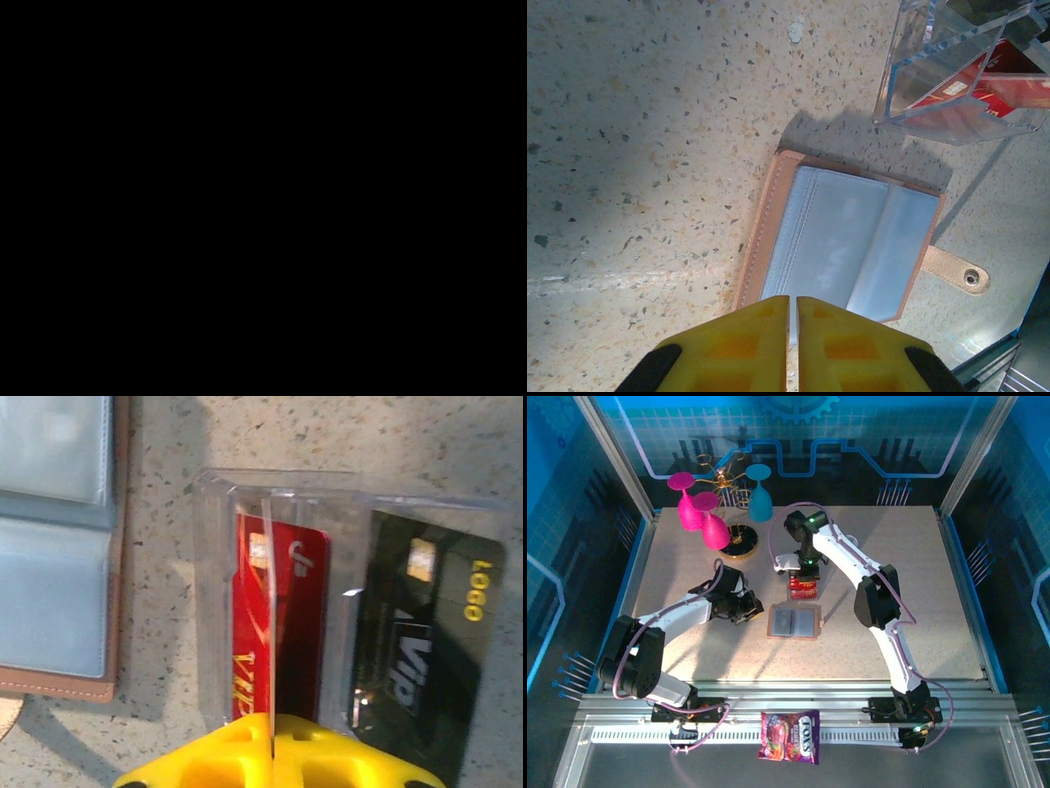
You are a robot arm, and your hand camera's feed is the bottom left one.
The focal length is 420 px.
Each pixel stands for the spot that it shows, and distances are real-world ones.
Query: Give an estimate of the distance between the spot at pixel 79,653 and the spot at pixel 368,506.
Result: 125 mm
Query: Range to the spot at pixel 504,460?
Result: 147 mm
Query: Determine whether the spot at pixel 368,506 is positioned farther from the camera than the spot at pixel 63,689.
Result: no
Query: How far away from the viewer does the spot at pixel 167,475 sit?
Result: 153 mm
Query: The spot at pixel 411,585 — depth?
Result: 123 mm
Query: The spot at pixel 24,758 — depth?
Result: 200 mm
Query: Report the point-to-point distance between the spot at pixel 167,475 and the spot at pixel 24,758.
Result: 152 mm
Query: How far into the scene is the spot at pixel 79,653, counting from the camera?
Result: 168 mm
